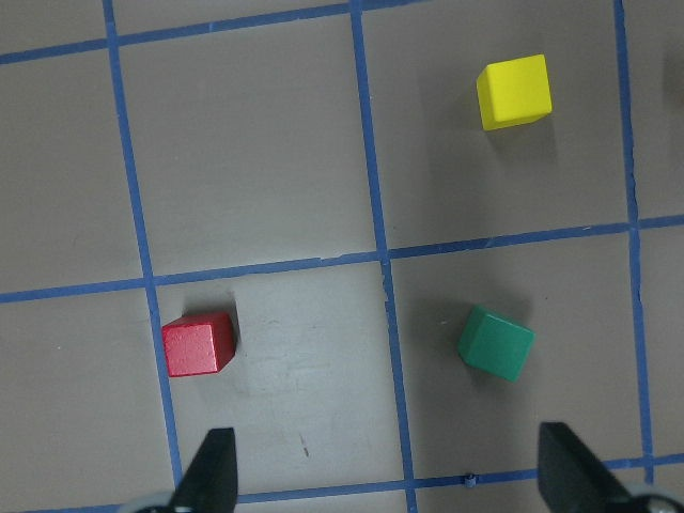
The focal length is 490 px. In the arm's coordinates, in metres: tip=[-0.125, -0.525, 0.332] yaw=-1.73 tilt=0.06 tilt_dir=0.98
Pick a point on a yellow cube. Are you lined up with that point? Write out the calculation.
Yellow cube: pixel (514, 93)
Going straight down, the gripper lands at: (375, 288)
Offset right in the image ≈ 0.120 m
Offset up in the image ≈ 0.175 m
Image right, in the arm's axes = (cos(yaw), sin(yaw)) = (cos(-1.73), sin(-1.73)) = (-0.159, -0.987)
Image up, in the arm's axes = (-sin(yaw), cos(yaw)) = (0.987, -0.159)
Move = offset right × image right + offset up × image up = 0.120 × (-0.159, -0.987) + 0.175 × (0.987, -0.159) = (0.154, -0.146) m
Target = tip + move = (-0.125, -0.525) + (0.154, -0.146) = (0.029, -0.671) m
Distance to move = √(0.154² + (-0.146)²) = 0.212 m
Lined up (within 0.02 m)? 0.212 ≥ 0.02, so no
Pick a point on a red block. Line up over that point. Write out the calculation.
Red block: pixel (198, 341)
Going straight down, the gripper lands at: (375, 288)
Offset right in the image ≈ -0.164 m
Offset up in the image ≈ -0.042 m
Image right, in the arm's axes = (cos(yaw), sin(yaw)) = (cos(-1.73), sin(-1.73)) = (-0.159, -0.987)
Image up, in the arm's axes = (-sin(yaw), cos(yaw)) = (0.987, -0.159)
Move = offset right × image right + offset up × image up = -0.164 × (-0.159, -0.987) + (-0.042) × (0.987, -0.159) = (-0.015, 0.169) m
Target = tip + move = (-0.125, -0.525) + (-0.015, 0.169) = (-0.140, -0.356) m
Distance to move = √((-0.015)² + 0.169²) = 0.170 m
Lined up already (within 0.02 m)? 0.170 ≥ 0.02, so no
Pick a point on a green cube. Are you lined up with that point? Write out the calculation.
Green cube: pixel (495, 344)
Going straight down, the gripper lands at: (375, 288)
Offset right in the image ≈ 0.107 m
Offset up in the image ≈ -0.046 m
Image right, in the arm's axes = (cos(yaw), sin(yaw)) = (cos(-1.73), sin(-1.73)) = (-0.159, -0.987)
Image up, in the arm's axes = (-sin(yaw), cos(yaw)) = (0.987, -0.159)
Move = offset right × image right + offset up × image up = 0.107 × (-0.159, -0.987) + (-0.046) × (0.987, -0.159) = (-0.062, -0.098) m
Target = tip + move = (-0.125, -0.525) + (-0.062, -0.098) = (-0.187, -0.623) m
Distance to move = √((-0.062)² + (-0.098)²) = 0.116 m
Lined up (within 0.02 m)? 0.116 ≥ 0.02, so no
